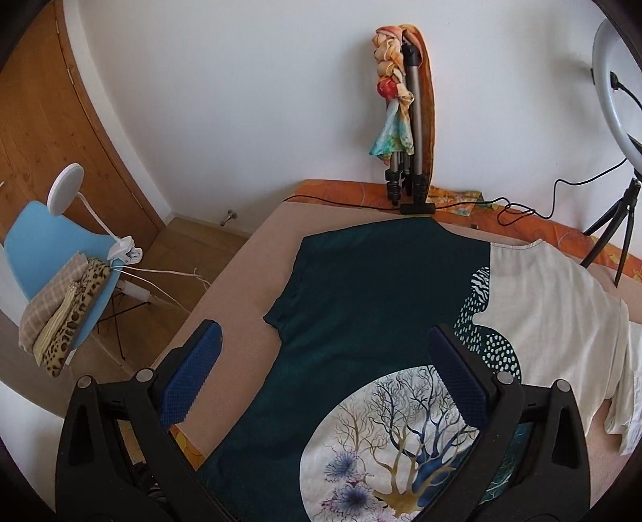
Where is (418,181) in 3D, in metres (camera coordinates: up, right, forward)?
(0.131, 0.175, 0.418)

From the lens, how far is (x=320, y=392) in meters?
0.276

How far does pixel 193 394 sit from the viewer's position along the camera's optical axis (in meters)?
0.074

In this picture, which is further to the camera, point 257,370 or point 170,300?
point 170,300

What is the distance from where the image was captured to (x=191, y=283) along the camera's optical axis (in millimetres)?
1052

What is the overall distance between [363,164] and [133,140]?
1353 mm

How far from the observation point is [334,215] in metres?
0.506

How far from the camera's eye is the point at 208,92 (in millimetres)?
542

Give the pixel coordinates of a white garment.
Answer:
[562, 321]

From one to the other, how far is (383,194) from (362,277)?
8.98 inches

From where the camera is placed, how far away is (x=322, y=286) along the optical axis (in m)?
0.384

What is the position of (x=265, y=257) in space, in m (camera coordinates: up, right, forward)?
(-0.009, -0.111, 0.474)

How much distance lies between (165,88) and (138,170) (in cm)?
84.6

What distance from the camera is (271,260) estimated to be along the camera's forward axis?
0.464 metres

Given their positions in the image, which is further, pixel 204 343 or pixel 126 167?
pixel 126 167

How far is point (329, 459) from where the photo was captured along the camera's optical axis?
0.701 feet

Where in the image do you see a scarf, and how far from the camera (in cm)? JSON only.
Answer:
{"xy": [405, 120], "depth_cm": 33.0}

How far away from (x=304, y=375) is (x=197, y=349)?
245mm

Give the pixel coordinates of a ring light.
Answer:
(614, 80)

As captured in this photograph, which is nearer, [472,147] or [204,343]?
[204,343]
